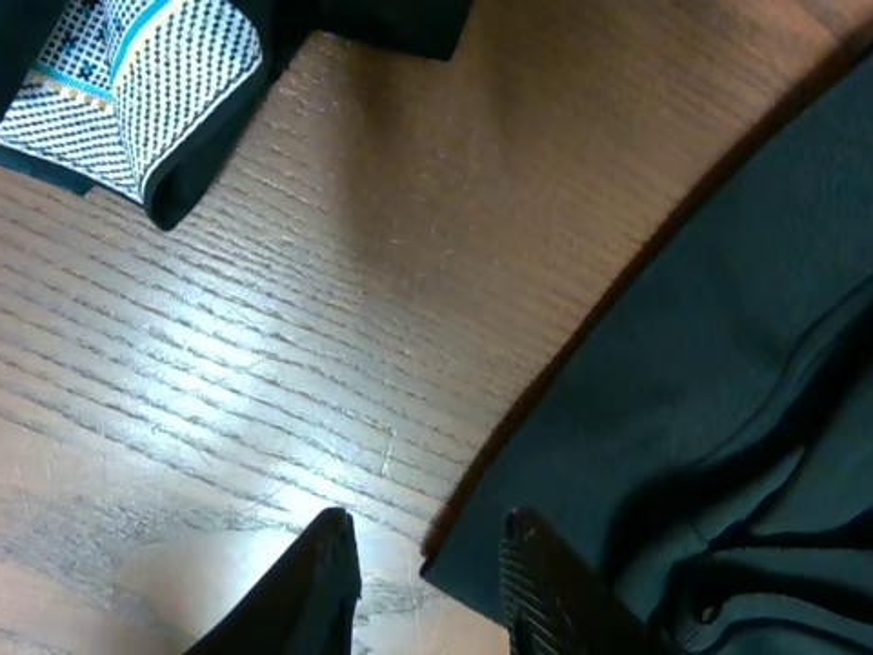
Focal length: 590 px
Question: How far is the dark fabric near (755,453) from my fingertips?
Answer: 14.3 cm.

